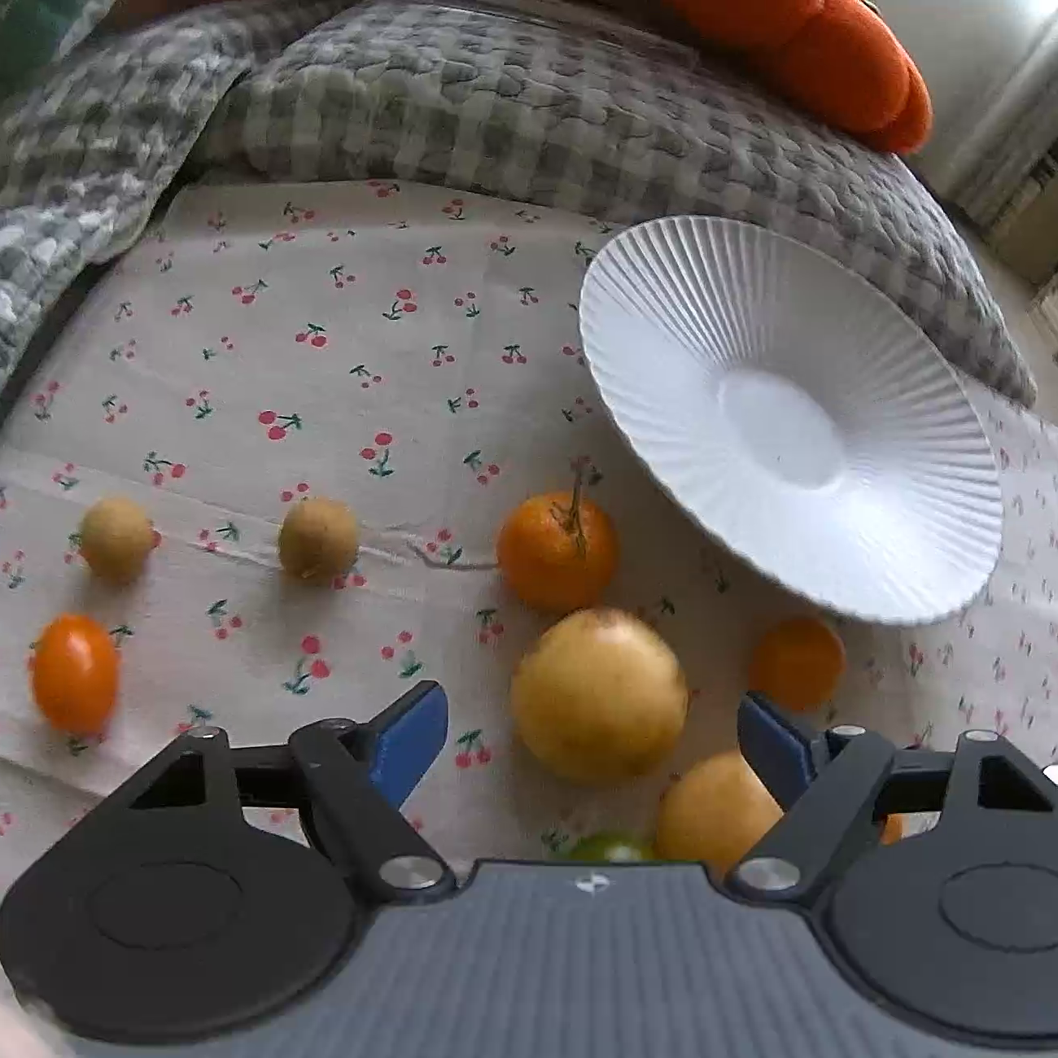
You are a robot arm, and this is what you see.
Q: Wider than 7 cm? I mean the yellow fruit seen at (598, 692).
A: No
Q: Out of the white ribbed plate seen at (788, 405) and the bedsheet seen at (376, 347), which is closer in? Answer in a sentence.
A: The nearer to the camera, of the white ribbed plate seen at (788, 405) and the bedsheet seen at (376, 347), is the bedsheet.
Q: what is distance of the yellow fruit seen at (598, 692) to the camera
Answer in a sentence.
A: The yellow fruit seen at (598, 692) is at a depth of 15.6 cm.
